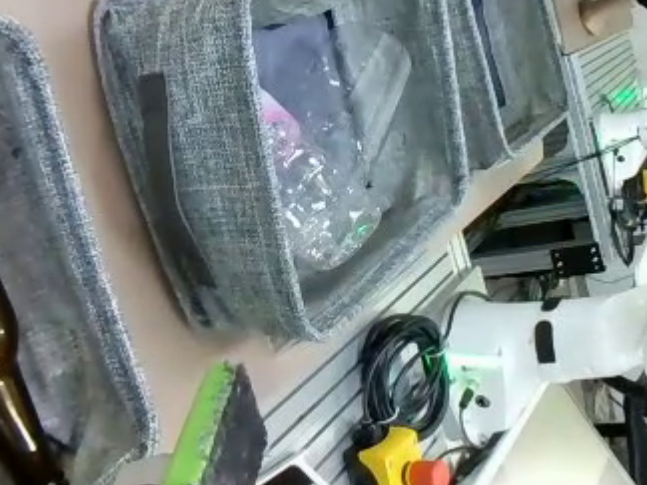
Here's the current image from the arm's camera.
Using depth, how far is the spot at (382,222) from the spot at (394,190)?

Roughly 0.040 meters

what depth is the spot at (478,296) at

Roughly 1.069 meters

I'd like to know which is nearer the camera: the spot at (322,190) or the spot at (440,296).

The spot at (322,190)

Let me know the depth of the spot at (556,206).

Roughly 2.107 meters

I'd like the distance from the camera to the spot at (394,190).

Roughly 0.644 meters

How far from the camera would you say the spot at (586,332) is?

Roughly 0.877 meters

